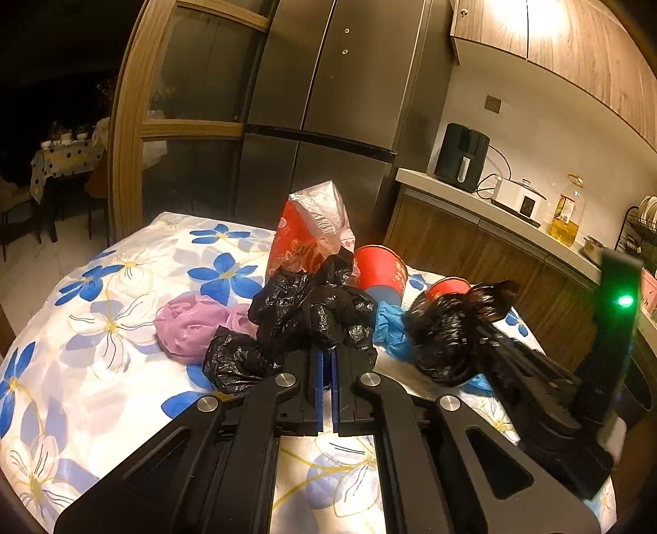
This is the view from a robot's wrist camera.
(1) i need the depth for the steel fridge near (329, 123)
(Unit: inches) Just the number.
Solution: 30.9
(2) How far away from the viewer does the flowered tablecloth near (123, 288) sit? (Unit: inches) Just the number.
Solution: 8.4
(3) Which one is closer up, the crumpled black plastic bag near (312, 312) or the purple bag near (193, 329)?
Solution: crumpled black plastic bag
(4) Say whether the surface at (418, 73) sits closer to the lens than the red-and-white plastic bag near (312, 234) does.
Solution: no
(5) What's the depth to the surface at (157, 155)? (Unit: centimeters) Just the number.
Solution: 78.8
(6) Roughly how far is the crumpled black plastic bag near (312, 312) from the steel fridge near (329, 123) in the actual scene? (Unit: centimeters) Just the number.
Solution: 85.6
